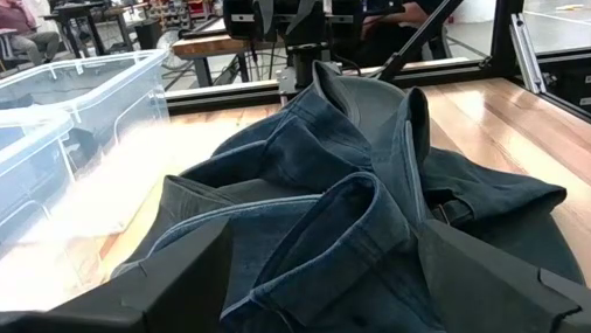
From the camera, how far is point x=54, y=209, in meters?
Roughly 0.298 meters from the viewpoint.
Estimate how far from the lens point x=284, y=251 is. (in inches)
It's roughly 8.6 inches from the lens.
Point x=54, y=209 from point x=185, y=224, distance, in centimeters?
The distance is about 13.7 centimeters.
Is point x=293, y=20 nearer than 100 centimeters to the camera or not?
yes
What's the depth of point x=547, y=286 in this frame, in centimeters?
Somewhere near 6.7 centimeters.
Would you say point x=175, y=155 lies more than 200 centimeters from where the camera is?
no
